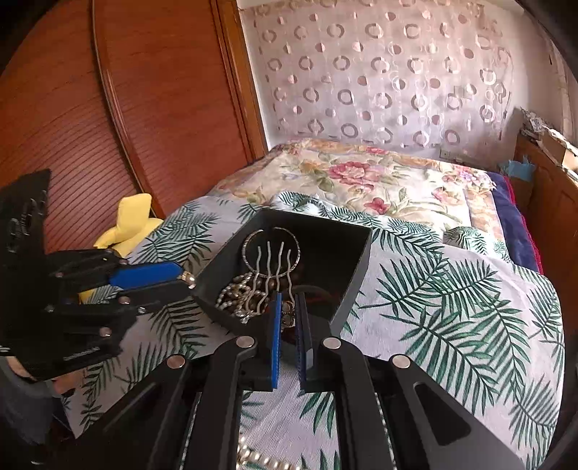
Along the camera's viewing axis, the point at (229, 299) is 0.211 meters out.
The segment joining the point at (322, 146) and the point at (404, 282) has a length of 1.241 meters.
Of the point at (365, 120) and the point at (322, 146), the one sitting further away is the point at (365, 120).
